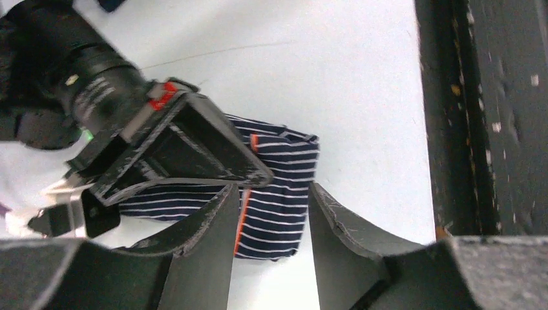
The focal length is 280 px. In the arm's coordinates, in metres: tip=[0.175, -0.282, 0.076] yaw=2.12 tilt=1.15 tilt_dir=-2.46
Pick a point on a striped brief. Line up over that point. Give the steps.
Striped brief: at (285, 168)
Going straight down, the gripper lands at: (296, 201)
Offset right in the image ~ -0.006 m
Offset up in the image ~ 0.023 m
Image right, in the arm's axes = (cos(yaw), sin(yaw)) = (cos(2.12), sin(2.12)) = (-0.522, 0.853)
Image up, in the arm's axes = (-sin(yaw), cos(yaw)) = (-0.853, -0.522)
Move = offset right * image right + offset up * image up = -0.006 * (-0.522, 0.853) + 0.023 * (-0.853, -0.522) = (-0.016, -0.017) m
Target = tip + move = (0.175, -0.282) + (-0.016, -0.017) = (0.159, -0.299) m
Length of the move = sqrt((-0.016)**2 + (-0.017)**2) = 0.023 m
Lined up to begin with (within 0.02 m)? 0.023 >= 0.02, so no
